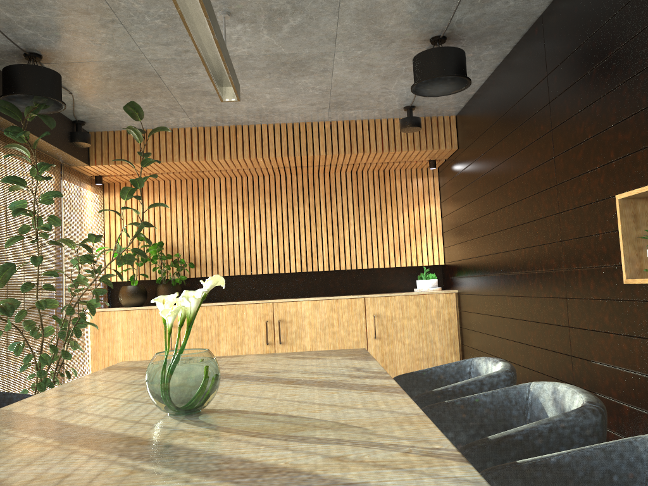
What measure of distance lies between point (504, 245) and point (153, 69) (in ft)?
12.4

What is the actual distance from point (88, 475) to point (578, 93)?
385cm

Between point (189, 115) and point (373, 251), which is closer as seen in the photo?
point (189, 115)

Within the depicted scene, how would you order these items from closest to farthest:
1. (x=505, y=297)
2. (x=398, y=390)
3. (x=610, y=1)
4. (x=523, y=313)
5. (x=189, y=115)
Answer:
(x=398, y=390) → (x=610, y=1) → (x=523, y=313) → (x=505, y=297) → (x=189, y=115)

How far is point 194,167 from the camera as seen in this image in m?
7.38

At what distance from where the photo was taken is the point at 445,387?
112 inches

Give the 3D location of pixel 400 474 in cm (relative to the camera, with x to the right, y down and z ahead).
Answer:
(19, 57, 137)

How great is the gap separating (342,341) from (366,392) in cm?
499

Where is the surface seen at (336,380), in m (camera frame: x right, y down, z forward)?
(0.06, 0.69, 2.83)

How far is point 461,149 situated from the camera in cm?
701

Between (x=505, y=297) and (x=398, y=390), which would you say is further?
(x=505, y=297)

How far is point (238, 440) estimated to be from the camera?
1.78m

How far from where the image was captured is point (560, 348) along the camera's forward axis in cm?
447

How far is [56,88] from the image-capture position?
4720 millimetres

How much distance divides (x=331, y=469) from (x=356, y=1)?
3612mm

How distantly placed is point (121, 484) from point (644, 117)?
3.24 m

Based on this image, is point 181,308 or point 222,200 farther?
point 222,200

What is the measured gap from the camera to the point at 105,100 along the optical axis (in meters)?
5.96

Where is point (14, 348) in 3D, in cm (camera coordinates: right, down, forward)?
(-283, 97, 513)

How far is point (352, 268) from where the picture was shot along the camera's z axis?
26.6 feet

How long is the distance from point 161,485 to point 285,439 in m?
0.46

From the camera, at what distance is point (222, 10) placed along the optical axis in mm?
4186

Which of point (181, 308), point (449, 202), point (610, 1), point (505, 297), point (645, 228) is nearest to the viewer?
point (181, 308)
